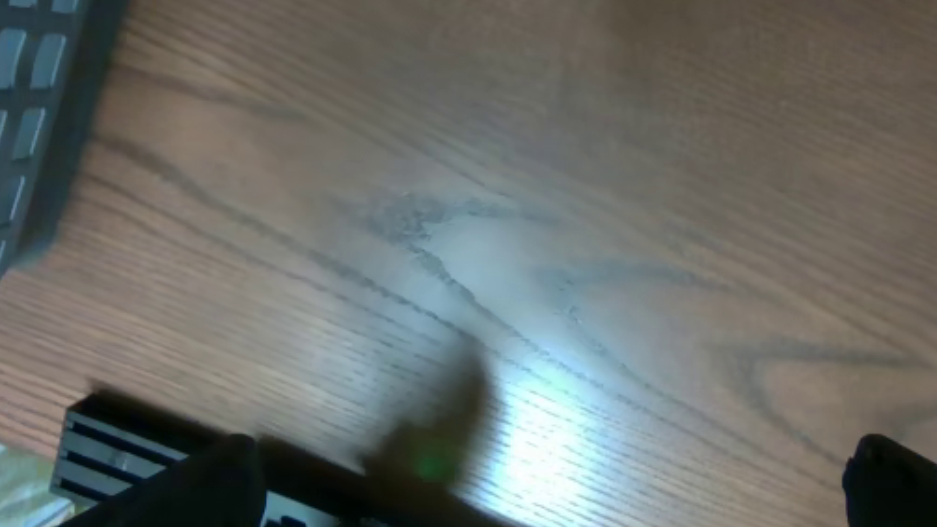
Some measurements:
The side of the gripper that the black rail at <125, 449> is on is the left.
The approach-axis offset between the TCP and the green glint at <421, 462> is 21 cm.
Measured against the claw, the green glint at <421, 462> lies left.
